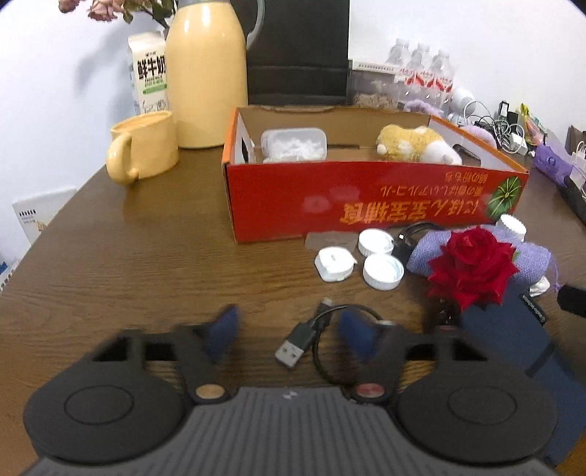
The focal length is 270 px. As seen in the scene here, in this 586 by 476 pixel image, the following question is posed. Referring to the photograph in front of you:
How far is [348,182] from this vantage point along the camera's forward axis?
7.73 inches

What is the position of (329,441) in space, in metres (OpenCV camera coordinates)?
(0.007, 0.039, 0.043)

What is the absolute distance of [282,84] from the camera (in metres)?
0.49

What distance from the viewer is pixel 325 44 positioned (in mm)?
434

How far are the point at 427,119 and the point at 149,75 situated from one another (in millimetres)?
509

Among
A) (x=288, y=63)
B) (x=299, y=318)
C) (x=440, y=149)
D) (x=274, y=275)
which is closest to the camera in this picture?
(x=299, y=318)

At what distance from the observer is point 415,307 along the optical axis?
17.3 cm

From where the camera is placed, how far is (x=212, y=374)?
6.6 cm

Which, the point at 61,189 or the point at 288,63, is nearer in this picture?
the point at 288,63

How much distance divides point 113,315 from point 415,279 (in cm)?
22.6

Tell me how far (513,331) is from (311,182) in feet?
0.56

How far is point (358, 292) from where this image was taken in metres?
0.18

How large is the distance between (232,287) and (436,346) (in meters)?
0.14

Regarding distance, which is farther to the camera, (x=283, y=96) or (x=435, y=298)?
(x=283, y=96)

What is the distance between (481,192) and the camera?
221 millimetres

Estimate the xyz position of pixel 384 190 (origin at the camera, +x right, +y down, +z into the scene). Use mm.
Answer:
(73, -43, 205)

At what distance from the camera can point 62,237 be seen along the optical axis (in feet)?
0.77

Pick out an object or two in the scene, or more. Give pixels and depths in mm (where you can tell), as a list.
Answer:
- red cardboard box (366, 209): 216 mm
- yellow jug (209, 73): 342 mm
- mug (143, 150): 308 mm
- black USB cable (293, 350)
- brown table (128, 271): 197 mm
- navy case (513, 348): 109 mm
